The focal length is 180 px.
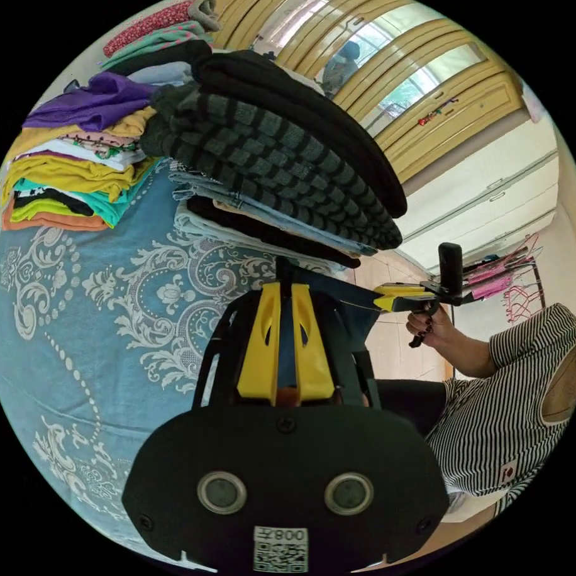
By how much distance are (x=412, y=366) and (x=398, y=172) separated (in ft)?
6.32

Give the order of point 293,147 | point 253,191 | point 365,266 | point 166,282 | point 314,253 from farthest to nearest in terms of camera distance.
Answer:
1. point 365,266
2. point 314,253
3. point 166,282
4. point 253,191
5. point 293,147

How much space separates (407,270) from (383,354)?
3.980 ft

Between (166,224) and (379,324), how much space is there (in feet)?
5.23

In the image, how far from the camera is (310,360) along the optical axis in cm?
7.3

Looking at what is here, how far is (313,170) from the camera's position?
6.33 inches

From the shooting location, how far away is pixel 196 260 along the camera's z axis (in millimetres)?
258

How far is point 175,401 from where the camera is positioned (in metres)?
0.18

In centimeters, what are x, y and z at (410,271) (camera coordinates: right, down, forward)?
(164.2, -23.0, 203.4)

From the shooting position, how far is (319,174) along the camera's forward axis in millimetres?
165

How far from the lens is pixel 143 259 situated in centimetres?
21.6

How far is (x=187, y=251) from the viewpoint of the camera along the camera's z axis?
0.832 feet

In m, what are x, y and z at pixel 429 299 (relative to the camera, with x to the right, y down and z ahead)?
(0.218, 0.016, 0.220)

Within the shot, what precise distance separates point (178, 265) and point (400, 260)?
2314 mm

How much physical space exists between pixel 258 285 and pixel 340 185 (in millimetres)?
197

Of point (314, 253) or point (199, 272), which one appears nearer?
point (199, 272)

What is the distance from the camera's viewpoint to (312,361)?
72 mm

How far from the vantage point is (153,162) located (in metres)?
0.19

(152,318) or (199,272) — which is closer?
(152,318)

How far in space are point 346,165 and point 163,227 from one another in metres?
0.28

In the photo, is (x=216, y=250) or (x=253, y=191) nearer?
(x=253, y=191)

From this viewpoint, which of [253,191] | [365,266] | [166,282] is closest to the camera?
[253,191]

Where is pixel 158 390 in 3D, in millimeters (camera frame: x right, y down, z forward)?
(-175, 137, 175)
